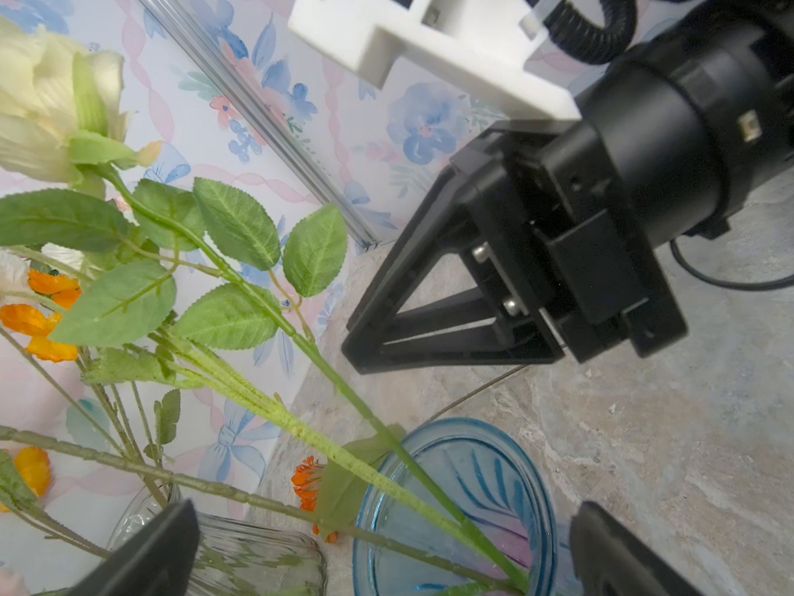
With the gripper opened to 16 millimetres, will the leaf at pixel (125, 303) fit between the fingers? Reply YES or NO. NO
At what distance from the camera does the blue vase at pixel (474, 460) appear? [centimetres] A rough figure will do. 20 centimetres
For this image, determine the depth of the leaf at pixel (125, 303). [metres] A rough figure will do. 0.19 metres
